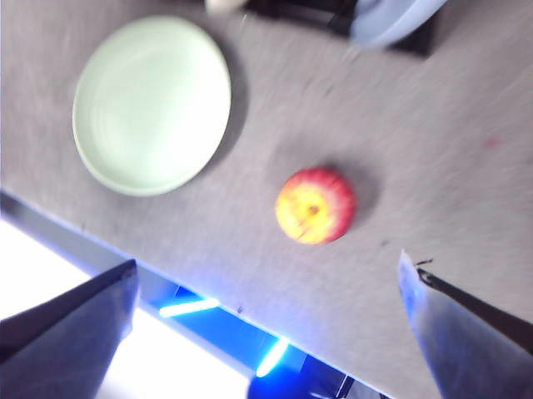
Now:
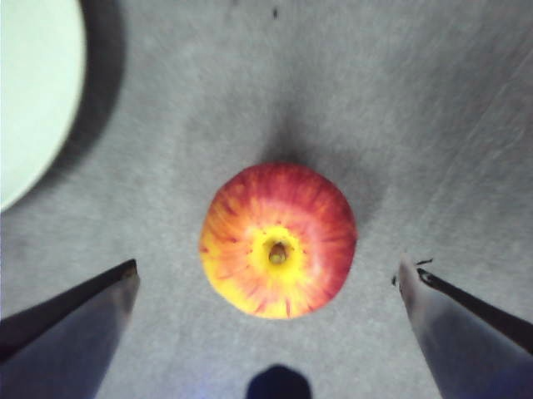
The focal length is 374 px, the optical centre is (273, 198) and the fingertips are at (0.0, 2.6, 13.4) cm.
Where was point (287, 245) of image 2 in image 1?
[318, 205]
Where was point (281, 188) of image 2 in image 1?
[317, 177]
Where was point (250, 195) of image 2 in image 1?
[301, 179]
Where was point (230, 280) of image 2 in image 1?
[287, 220]
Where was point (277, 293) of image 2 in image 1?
[310, 229]
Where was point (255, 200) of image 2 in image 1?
[303, 182]
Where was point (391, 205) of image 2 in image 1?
[386, 200]
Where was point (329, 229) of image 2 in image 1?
[339, 199]
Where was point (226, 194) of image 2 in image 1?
[291, 179]
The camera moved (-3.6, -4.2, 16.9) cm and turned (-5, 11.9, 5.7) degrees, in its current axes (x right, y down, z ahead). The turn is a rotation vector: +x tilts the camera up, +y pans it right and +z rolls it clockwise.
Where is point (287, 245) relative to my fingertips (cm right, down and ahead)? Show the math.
In image 1: (318, 205)
Lens distortion: small
Corrected for the turn = (318, 205) rotated by (5, -11.9, -5.7) degrees = (239, 172)
Disparity in y = 172 - 245 = -73 px
Pixels from centre = 172 - 198 = -26 px
Depth = (focal length * move down - pixels from centre * move ahead) / disparity = (374 * (-4.2) - (-26) * 16.9) / (-73) = (-1570.8 - (-439.4)) / (-73) = -1131.4 / (-73) = 15.5 cm
Right of the camera = (x - centre x) * depth / focal length = (287 - 273) * 15.5 / 374 = 0.6 cm
Down from the camera = (y - centre y) * depth / focal length = (245 - 198) * 15.5 / 374 = 1.9 cm
From the fingertips = (right, down, depth) - fingertips = (0.6, 1.9, 15.5) - (0.0, 2.6, 13.4) = (0.6, -0.7, 2.1) cm
If I closed now, would that point be between the fingertips? no
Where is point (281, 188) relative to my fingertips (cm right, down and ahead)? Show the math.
In image 1: (317, 177)
Lens distortion: small
Corrected for the turn = (317, 177) rotated by (5, -11.9, -5.7) degrees = (235, 144)
Disparity in x = 235 - 281 = -46 px
Pixels from centre = 235 - 273 = -38 px
Depth = (focal length * move right - pixels from centre * move ahead) / disparity = (374 * (-3.6) - (-38) * 16.9) / (-46) = (-1346.4 - (-642.2)) / (-46) = -704.2 / (-46) = 15.3 cm
Right of the camera = (x - centre x) * depth / focal length = (281 - 273) * 15.3 / 374 = 0.3 cm
Down from the camera = (y - centre y) * depth / focal length = (188 - 198) * 15.3 / 374 = -0.4 cm
From the fingertips = (right, down, depth) - fingertips = (0.3, -0.4, 15.3) - (0.0, 2.6, 13.4) = (0.3, -3.0, 1.9) cm
If I closed now, would that point be between the fingertips? no
